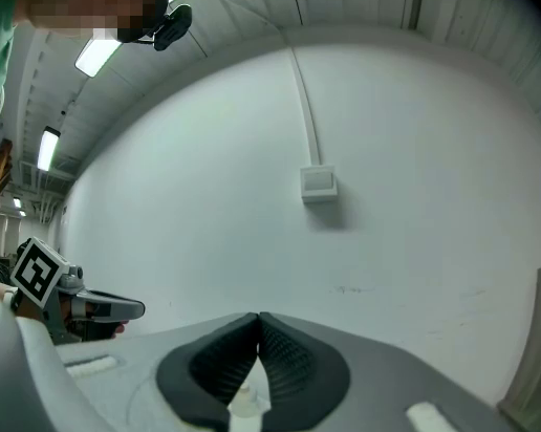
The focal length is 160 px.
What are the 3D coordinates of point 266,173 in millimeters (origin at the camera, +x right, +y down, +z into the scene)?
(-10, -131, 482)

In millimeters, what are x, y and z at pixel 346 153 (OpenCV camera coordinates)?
(223, -185, 436)

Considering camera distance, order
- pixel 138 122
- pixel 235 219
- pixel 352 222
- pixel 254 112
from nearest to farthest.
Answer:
pixel 352 222
pixel 235 219
pixel 254 112
pixel 138 122

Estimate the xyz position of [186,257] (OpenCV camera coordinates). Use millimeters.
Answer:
(-289, 138, 485)

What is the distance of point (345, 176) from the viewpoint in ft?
1.377

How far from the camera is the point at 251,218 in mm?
457

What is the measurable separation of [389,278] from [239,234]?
419mm

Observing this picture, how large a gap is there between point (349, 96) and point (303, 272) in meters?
0.624

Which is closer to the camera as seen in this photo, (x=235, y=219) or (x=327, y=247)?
(x=327, y=247)

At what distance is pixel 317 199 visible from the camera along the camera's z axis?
40.1 cm

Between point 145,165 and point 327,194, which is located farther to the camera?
point 145,165

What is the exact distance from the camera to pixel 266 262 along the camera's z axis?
412 millimetres

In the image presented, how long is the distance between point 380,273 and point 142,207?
3.103 ft

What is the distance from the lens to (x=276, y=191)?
0.459 m

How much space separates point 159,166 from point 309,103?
2.299 feet

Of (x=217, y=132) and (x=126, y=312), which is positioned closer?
(x=126, y=312)

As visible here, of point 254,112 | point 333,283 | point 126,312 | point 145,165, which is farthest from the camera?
point 145,165

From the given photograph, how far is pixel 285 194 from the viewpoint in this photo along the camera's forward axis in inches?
17.69

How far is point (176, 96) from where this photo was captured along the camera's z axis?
0.815 metres

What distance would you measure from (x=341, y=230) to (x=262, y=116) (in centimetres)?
48.3

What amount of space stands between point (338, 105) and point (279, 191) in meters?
0.386

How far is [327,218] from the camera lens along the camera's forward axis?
40.3 cm

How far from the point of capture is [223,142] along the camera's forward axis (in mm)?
567
